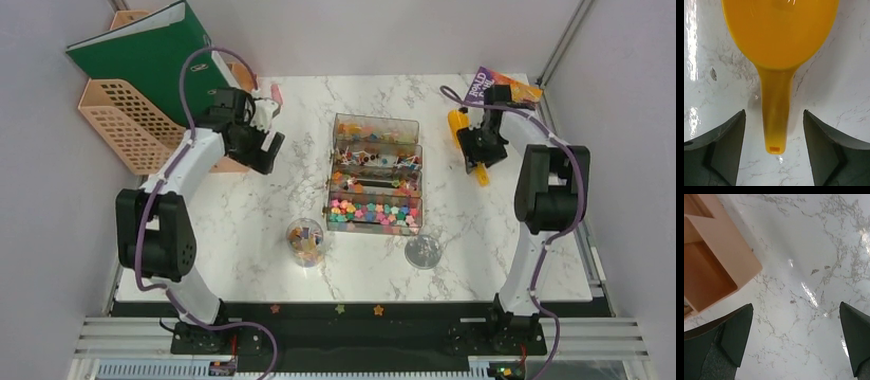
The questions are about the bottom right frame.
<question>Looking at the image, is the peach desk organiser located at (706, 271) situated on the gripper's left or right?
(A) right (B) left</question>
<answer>B</answer>
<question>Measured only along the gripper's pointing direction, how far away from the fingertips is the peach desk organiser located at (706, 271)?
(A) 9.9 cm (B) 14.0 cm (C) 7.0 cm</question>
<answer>C</answer>
